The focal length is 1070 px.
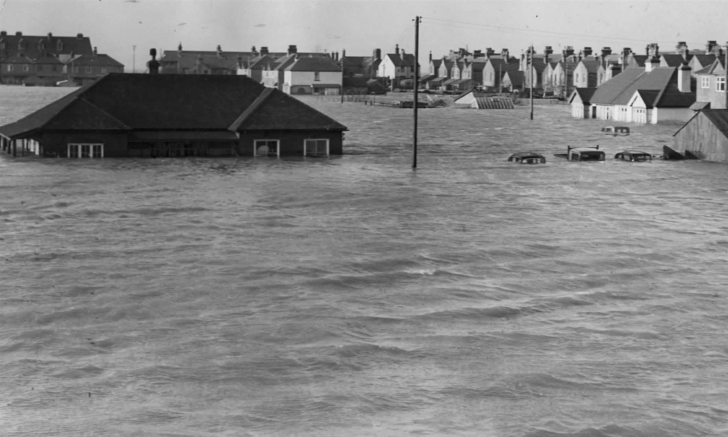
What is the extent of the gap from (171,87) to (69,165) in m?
12.0

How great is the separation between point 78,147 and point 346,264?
32597 mm

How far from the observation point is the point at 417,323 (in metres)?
24.0

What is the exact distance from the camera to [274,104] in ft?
206

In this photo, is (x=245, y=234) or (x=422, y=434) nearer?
(x=422, y=434)

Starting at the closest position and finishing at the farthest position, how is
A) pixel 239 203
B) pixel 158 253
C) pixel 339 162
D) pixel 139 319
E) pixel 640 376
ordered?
pixel 640 376
pixel 139 319
pixel 158 253
pixel 239 203
pixel 339 162

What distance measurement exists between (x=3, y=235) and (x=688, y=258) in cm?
2205

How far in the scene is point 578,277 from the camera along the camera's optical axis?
29.7 metres

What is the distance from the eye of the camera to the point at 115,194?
45.8 meters

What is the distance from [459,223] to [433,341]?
676 inches

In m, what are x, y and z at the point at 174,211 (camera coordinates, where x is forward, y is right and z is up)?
(41.00, -7.29, 0.26)

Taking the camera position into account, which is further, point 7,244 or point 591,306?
point 7,244

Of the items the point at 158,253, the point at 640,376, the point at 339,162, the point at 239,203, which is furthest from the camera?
the point at 339,162

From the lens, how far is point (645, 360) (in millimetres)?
21391

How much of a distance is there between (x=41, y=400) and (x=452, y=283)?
13167 mm

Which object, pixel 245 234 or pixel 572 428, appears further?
pixel 245 234

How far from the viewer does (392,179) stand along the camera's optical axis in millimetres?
53469

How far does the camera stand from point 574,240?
35906 mm

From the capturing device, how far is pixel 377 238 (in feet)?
117

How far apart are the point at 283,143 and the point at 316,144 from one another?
220 centimetres

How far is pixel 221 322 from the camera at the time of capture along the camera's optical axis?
78.6 feet

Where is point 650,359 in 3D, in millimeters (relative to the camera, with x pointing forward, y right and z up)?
(21469, 5773, -2848)

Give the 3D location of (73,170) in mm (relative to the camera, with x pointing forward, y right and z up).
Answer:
(54000, -14725, 2449)
